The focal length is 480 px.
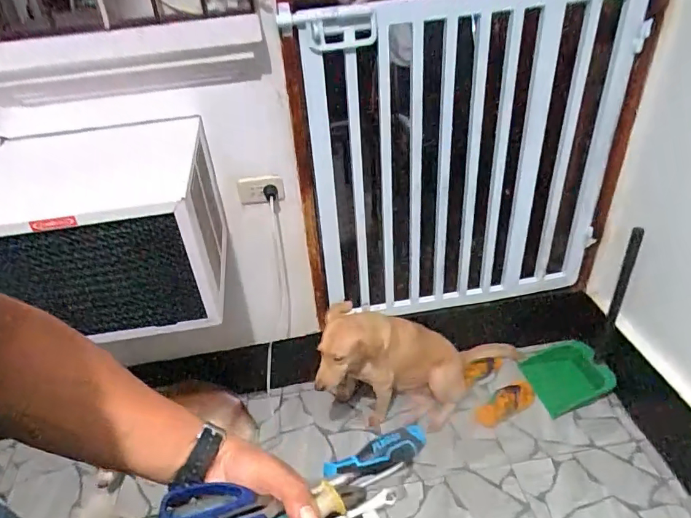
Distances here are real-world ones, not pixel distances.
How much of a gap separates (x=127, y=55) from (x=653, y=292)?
1651 mm

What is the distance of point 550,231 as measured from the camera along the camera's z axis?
5.288 feet

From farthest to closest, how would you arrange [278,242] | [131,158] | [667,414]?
[667,414], [278,242], [131,158]

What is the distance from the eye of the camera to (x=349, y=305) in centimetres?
138.2

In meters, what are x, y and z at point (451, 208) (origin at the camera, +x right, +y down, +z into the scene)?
(0.344, -0.163, 1.566)

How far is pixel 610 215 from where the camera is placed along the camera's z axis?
1.563 meters

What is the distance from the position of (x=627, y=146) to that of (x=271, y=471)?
1433 millimetres

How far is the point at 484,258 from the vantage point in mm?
1622

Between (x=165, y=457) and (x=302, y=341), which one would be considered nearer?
(x=165, y=457)

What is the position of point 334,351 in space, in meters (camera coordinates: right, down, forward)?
(-0.031, 0.249, 1.274)

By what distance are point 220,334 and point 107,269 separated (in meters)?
0.776

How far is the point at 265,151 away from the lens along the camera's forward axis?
4.060 feet

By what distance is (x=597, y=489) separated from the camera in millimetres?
1411

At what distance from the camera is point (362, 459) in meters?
0.476

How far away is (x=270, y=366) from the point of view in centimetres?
169.5

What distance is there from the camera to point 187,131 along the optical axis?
111.0cm

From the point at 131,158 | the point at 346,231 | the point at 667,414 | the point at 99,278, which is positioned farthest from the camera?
the point at 346,231

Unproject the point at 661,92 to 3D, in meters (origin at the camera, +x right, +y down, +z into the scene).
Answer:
(0.843, -0.446, 1.307)

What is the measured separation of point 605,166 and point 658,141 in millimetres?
144

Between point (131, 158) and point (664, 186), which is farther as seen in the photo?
point (664, 186)

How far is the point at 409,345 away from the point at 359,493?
110.1 cm

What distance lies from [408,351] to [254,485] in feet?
3.738
